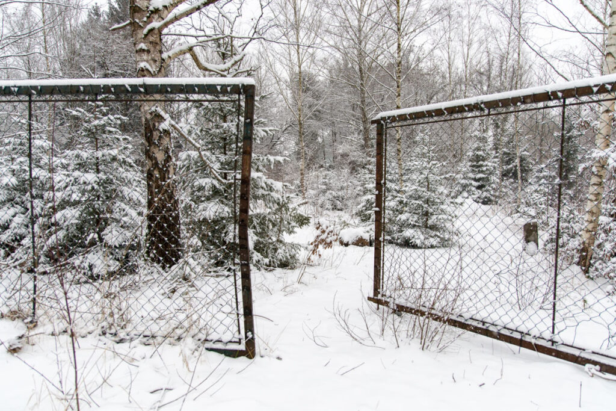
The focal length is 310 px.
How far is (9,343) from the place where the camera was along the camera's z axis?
7.36 feet

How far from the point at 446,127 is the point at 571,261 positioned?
29.0ft

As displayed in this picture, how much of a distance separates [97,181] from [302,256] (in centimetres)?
336

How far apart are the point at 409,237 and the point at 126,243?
504cm

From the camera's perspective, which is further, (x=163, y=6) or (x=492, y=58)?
(x=492, y=58)

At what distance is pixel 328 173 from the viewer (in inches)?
601

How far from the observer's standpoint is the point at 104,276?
247cm

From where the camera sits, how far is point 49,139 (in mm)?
5996

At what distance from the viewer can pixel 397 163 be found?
8180 millimetres

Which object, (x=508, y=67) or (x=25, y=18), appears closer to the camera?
(x=25, y=18)

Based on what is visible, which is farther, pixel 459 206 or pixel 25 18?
pixel 25 18

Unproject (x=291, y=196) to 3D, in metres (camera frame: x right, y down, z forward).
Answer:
(-0.25, -0.14, 4.72)

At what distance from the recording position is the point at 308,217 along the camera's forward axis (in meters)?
4.98

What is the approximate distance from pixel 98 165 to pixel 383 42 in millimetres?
8802

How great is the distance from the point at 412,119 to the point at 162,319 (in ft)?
8.46

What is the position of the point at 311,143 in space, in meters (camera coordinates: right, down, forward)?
(0.20, -3.82, 19.36)

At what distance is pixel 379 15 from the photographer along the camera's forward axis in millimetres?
9633

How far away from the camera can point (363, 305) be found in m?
3.12

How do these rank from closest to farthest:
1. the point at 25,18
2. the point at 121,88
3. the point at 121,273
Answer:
the point at 121,88, the point at 121,273, the point at 25,18

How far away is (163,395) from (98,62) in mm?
15255

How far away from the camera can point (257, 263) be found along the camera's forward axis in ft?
14.6

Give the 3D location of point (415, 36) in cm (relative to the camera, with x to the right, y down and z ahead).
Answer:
(287, -451, 838)

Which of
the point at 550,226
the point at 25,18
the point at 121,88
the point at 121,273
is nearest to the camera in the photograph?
the point at 121,88
